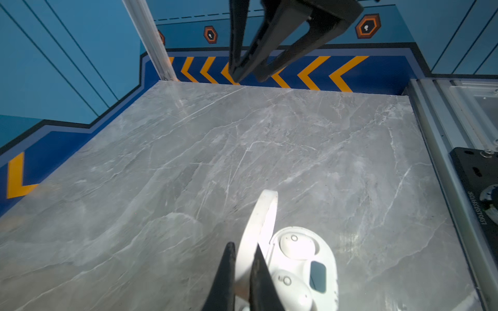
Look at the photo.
In real life, the white earbud seen at (298, 248) is about 0.021 m long.
Judging by eye, the white charging case is 0.085 m from the camera.
From the lens, the white earbud seen at (298, 248) is about 0.101 m away.
